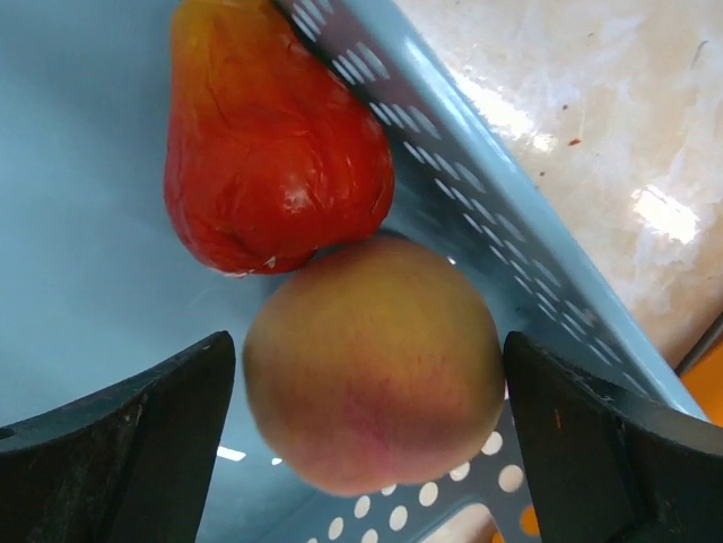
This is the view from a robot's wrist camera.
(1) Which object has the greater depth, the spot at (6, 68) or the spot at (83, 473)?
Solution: the spot at (6, 68)
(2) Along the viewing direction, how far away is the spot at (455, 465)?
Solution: ~0.13 m
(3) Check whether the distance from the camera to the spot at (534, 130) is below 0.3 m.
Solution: yes
